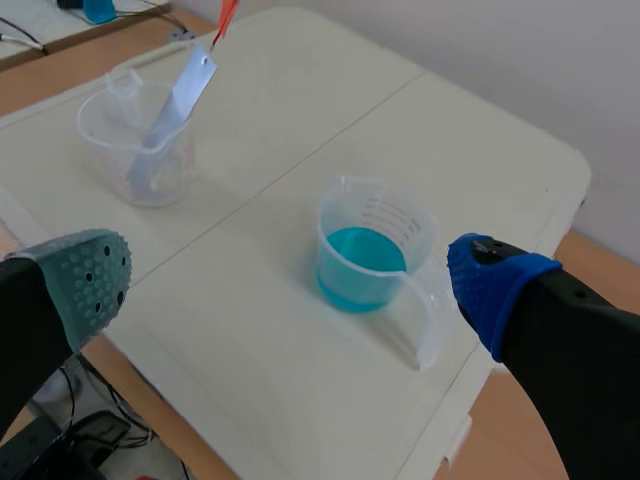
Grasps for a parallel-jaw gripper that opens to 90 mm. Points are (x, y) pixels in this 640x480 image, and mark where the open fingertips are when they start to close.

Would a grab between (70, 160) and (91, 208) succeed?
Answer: No

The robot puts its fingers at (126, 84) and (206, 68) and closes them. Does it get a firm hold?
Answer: No

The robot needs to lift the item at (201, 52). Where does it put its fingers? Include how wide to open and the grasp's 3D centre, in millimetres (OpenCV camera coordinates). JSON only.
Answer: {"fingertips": [[170, 78], [227, 95]], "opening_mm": 54, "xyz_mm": [-111, -132, 340]}

